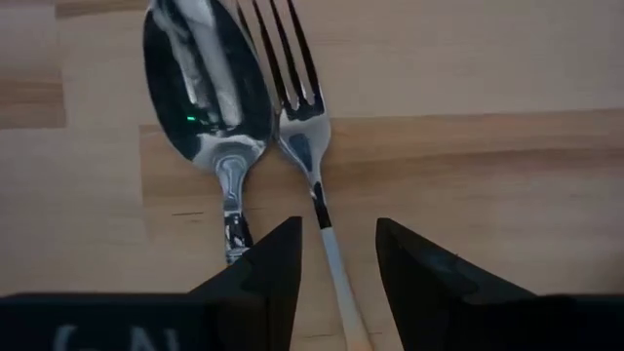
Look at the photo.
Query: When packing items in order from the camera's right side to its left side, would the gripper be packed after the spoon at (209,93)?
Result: no
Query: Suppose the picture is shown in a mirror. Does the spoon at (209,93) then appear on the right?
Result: yes
